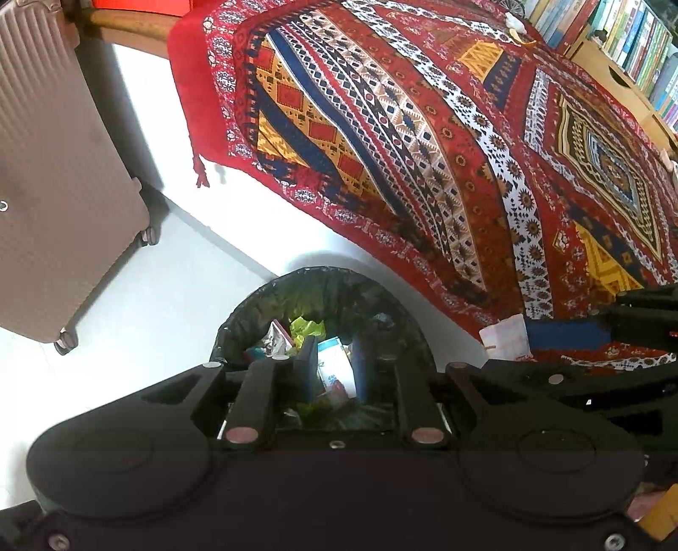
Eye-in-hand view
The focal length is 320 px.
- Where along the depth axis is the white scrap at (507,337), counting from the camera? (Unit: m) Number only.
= 0.156
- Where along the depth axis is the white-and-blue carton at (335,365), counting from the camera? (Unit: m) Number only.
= 0.541
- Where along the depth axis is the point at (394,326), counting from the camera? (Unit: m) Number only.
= 0.464
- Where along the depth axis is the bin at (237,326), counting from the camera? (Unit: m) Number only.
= 0.407
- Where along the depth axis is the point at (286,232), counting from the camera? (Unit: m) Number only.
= 0.520
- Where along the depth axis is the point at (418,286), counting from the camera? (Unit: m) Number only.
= 0.387
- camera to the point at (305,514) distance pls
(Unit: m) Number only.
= 0.039
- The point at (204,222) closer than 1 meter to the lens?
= Yes
